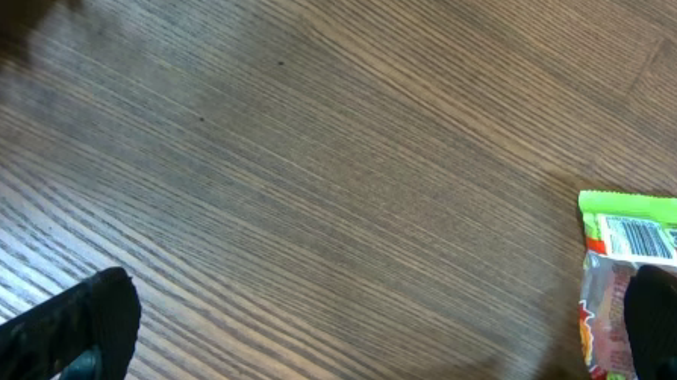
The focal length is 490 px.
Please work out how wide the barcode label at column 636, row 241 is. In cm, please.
2.1 cm
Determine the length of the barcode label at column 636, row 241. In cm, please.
3.6 cm
